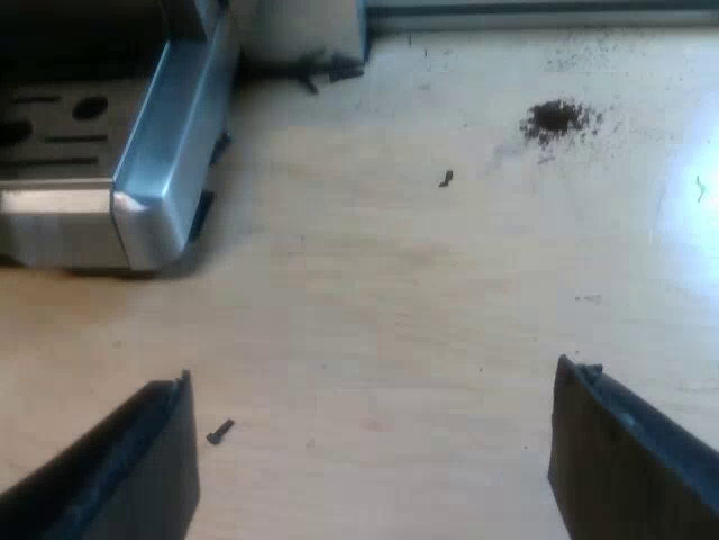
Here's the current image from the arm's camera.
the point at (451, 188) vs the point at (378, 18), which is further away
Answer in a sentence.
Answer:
The point at (378, 18) is the farther one.
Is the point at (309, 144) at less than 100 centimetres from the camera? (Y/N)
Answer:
Y
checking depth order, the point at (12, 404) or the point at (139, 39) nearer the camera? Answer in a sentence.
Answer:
It looks like the point at (12, 404) is nearer.
